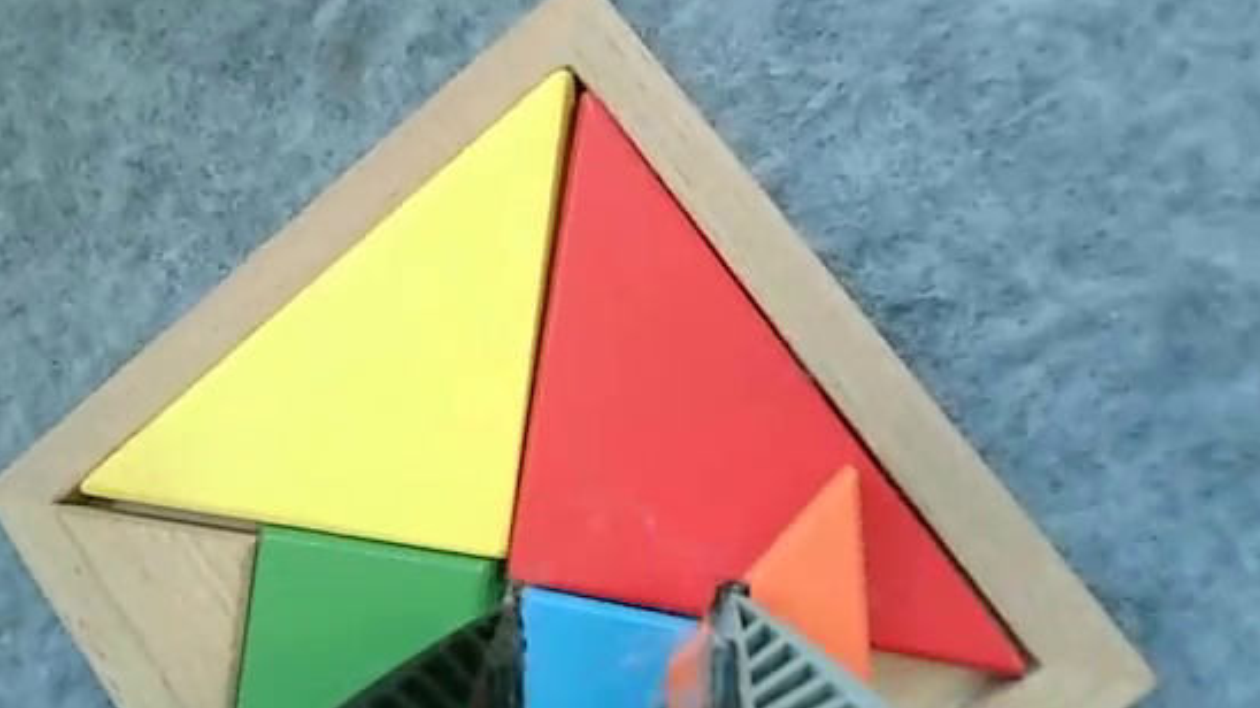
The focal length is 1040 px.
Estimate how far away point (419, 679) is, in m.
0.109
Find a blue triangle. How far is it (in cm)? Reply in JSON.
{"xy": [596, 690], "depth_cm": 14.1}
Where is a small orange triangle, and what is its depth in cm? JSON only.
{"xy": [817, 571], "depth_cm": 13.1}
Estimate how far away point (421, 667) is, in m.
0.111
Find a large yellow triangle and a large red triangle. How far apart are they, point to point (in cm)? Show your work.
Large yellow triangle: at (369, 357), depth ~ 14.7 cm
Large red triangle: at (679, 378), depth ~ 13.8 cm
Offset across the image ~ 4.3 cm
Depth offset = 14.7 - 13.8 = 0.9 cm
Distance = sqrt(offset across the image**2 + depth offset**2) = sqrt(4.3**2 + 0.9**2) = 4.4 cm
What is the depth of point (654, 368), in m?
0.139
